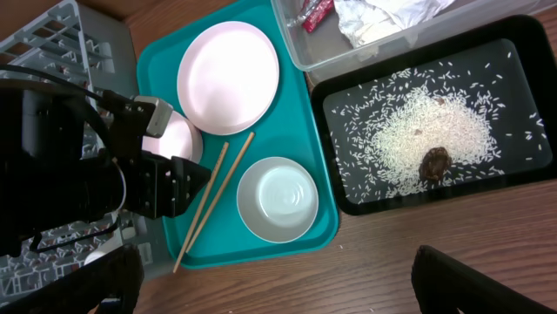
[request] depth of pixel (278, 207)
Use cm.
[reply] I'd say 43.9 cm.
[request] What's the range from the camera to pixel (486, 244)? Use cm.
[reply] Maybe 35.1 cm.
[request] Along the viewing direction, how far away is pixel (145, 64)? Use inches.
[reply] 21.1 in.
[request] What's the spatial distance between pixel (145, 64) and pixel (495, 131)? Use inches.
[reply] 22.6 in or so.
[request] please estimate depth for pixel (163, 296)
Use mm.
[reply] 517 mm, roughly.
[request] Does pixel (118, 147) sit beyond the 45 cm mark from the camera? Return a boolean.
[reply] False
